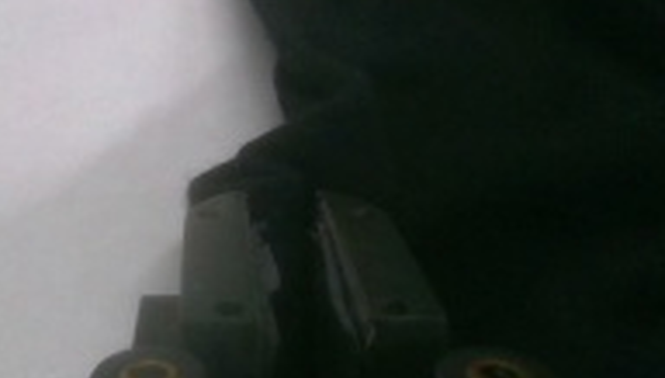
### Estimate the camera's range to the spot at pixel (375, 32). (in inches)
5.7 in

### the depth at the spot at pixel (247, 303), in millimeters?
81 mm

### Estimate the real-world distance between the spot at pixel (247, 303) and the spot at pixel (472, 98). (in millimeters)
78 mm

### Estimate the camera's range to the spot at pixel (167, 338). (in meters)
0.084 m

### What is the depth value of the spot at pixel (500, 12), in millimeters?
163 mm

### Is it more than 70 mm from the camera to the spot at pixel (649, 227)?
yes

